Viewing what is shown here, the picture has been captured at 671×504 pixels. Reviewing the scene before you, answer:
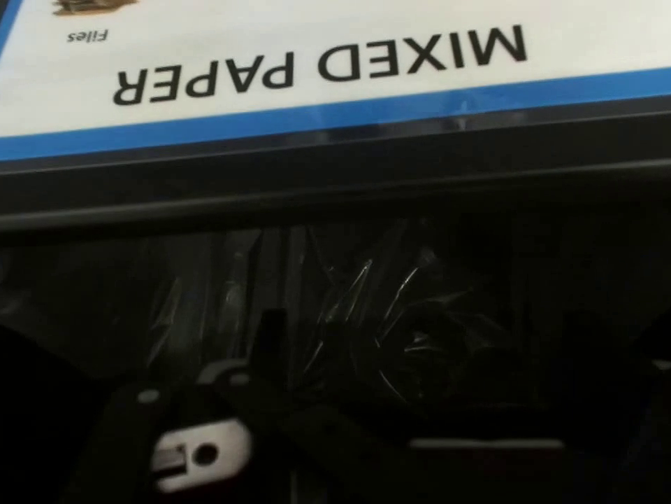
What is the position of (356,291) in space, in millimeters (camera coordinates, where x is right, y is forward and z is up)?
(22, 540, -42)

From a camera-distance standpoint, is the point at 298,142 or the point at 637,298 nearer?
the point at 298,142

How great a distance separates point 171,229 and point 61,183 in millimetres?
40

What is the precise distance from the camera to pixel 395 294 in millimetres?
532

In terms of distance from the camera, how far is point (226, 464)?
0.368ft

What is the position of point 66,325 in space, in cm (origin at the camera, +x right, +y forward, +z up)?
(-17.3, 32.8, -4.8)

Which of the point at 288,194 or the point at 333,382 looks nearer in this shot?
the point at 288,194

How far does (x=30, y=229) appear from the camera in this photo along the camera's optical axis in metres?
0.170

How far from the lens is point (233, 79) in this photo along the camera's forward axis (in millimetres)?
184

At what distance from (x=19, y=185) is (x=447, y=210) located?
14.4 cm

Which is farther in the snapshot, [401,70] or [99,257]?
[99,257]

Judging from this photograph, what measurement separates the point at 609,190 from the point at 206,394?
13.0cm

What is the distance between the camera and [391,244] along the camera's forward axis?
0.553m

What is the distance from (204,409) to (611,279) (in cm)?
27.3

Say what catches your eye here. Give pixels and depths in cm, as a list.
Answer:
- sign (328, 77): 17.9 cm

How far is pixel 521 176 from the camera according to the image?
15.4 centimetres

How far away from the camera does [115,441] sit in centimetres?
9.2

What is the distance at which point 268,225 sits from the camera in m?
0.172
